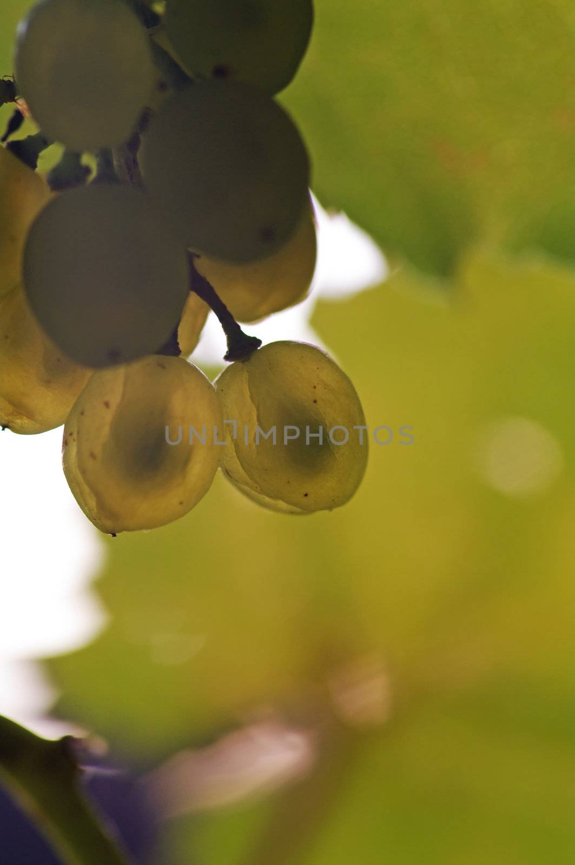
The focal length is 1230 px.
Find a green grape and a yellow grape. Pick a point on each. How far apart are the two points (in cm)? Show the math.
Green grape: pixel (105, 274), depth ≈ 10.4 cm
Yellow grape: pixel (140, 445), depth ≈ 11.3 cm
Gap in the image plane ≈ 1.5 cm
Depth gap = 11.3 − 10.4 = 0.9 cm
Straight-line distance = √(gap in the image plane² + depth gap²) = √(1.5² + 0.9²) = 1.7 cm
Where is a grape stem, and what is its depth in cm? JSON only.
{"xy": [223, 317], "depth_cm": 12.0}
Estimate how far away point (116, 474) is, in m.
0.112
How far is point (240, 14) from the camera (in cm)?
11.0
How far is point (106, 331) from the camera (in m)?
0.105
